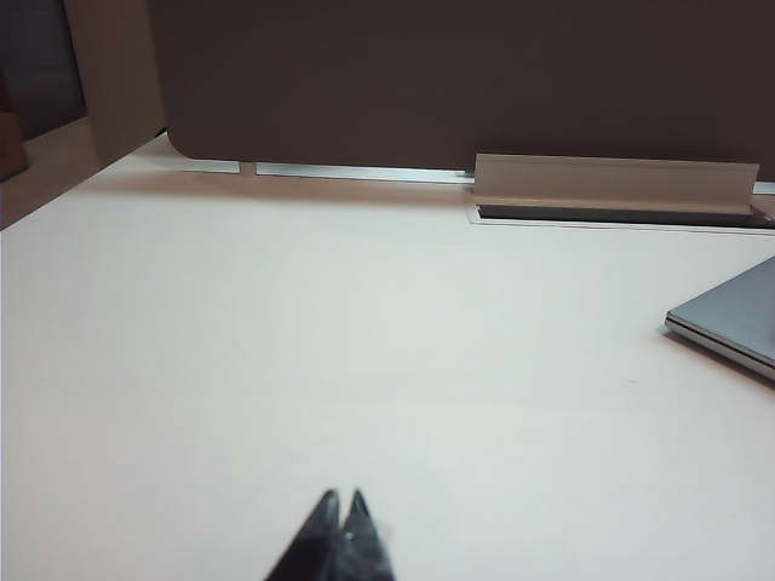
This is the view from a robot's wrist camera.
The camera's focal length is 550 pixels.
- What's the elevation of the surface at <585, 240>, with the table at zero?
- 0.0 in
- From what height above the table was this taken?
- 9.3 in
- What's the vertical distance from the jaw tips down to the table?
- 6.2 in
